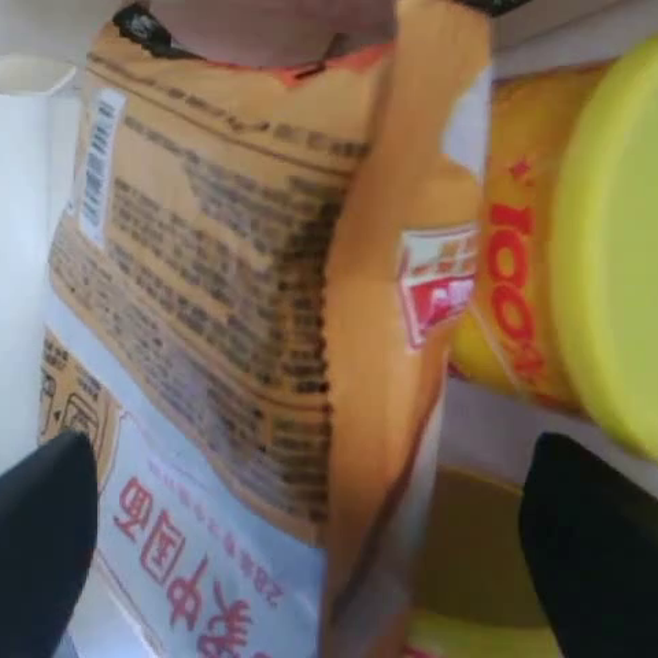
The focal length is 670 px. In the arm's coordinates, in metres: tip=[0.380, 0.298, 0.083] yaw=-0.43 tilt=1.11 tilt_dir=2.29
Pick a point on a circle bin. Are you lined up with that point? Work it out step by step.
Circle bin: at (610, 314)
Spot straight below the gripper: (311, 481)
Offset right in the picture ~ 0.043 m
Offset up in the picture ~ 0.031 m
Picture right, in the arm's axes = (cos(yaw), sin(yaw)) = (cos(-0.43), sin(-0.43)) = (0.909, -0.417)
Picture up, in the arm's axes = (-sin(yaw), cos(yaw)) = (0.417, 0.909)
Move = offset right * picture right + offset up * picture up = 0.043 * (0.909, -0.417) + 0.031 * (0.417, 0.909) = (0.052, 0.010) m
Target = tip + move = (0.380, 0.298) + (0.052, 0.010) = (0.432, 0.308) m
Length of the move = sqrt(0.052**2 + 0.010**2) = 0.053 m
Lined up (within 0.02 m)? 0.053 >= 0.02, so no
